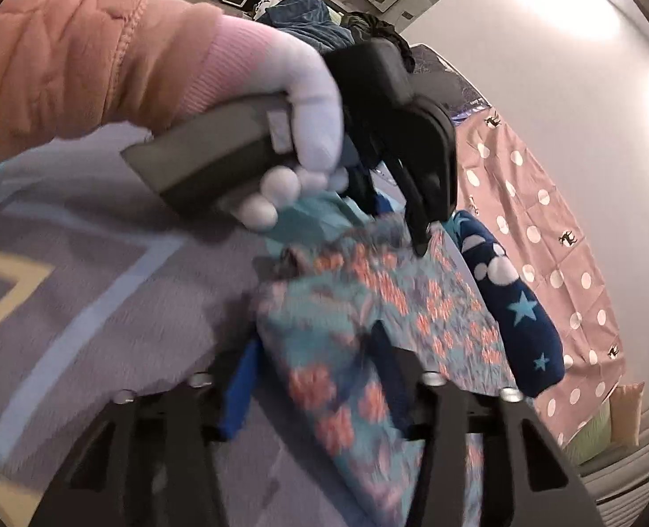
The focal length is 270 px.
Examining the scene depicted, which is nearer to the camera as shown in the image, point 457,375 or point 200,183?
point 200,183

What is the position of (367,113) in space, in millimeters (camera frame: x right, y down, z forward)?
(23, -77, 124)

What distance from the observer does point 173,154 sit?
3.20 inches

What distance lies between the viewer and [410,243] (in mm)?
216

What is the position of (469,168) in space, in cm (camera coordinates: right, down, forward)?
(54.4, -35.2, 87.1)

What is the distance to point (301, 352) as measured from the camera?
10.0 centimetres

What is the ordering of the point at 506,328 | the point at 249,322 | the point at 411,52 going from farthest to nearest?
the point at 411,52, the point at 506,328, the point at 249,322

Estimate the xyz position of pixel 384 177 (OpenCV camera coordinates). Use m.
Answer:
(0.099, -0.140, 0.426)

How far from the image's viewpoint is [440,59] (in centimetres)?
99.0

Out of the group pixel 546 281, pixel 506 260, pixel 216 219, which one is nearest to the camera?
pixel 216 219

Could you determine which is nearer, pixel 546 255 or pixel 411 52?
pixel 546 255

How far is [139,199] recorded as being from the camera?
11.5 centimetres

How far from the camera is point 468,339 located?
0.781ft

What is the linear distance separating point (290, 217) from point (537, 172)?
1.202 metres

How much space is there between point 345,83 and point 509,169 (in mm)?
1094

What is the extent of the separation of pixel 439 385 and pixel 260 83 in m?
0.125

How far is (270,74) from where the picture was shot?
0.086m

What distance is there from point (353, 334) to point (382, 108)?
0.354ft

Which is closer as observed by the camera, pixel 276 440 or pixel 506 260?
pixel 276 440

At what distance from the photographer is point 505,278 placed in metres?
0.383

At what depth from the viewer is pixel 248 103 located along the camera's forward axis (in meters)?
0.092

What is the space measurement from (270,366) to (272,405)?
0.017 metres

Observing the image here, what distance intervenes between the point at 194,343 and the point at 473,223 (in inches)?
19.95
